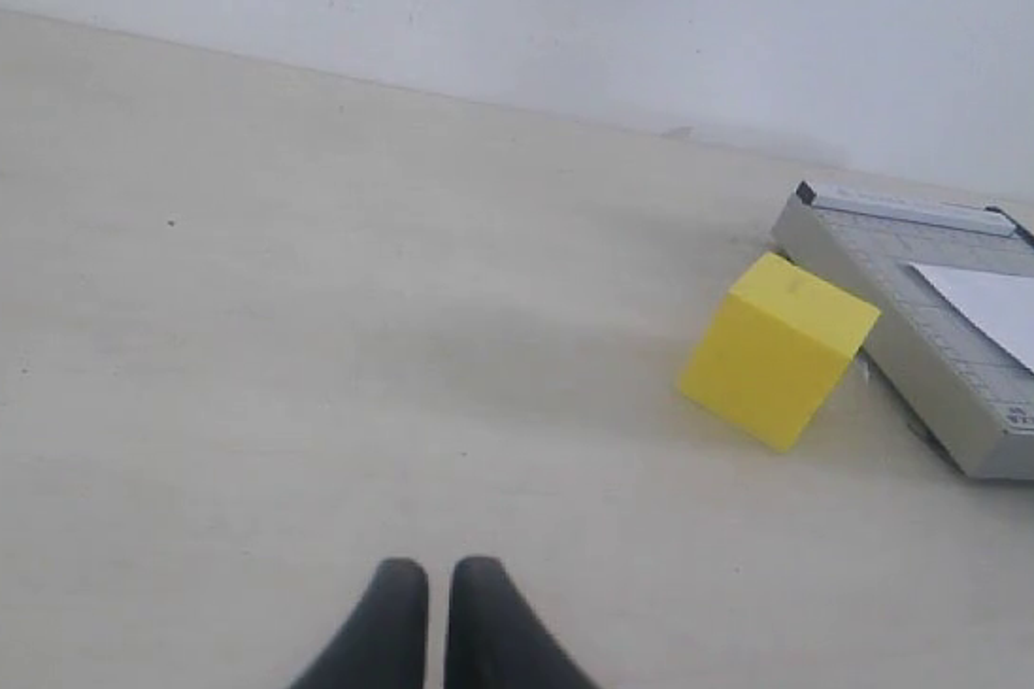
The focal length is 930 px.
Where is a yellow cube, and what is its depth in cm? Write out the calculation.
Pixel: (776, 352)
Opposite edges: (733, 423), (820, 277)
Size in pixels = √((820 - 733)² + (423 - 277)²) = 170 px
Physical size ≈ 8.1 cm
Distance = focal length · physical size / size in pixels = 930 · 8.1 / 170 = 44.3 cm
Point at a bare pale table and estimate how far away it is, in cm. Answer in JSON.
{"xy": [136, 474], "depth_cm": 32.9}
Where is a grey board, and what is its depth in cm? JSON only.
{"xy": [965, 421], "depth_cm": 45.8}
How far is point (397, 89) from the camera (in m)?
0.658
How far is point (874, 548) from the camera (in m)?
0.398
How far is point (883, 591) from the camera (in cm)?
37.8
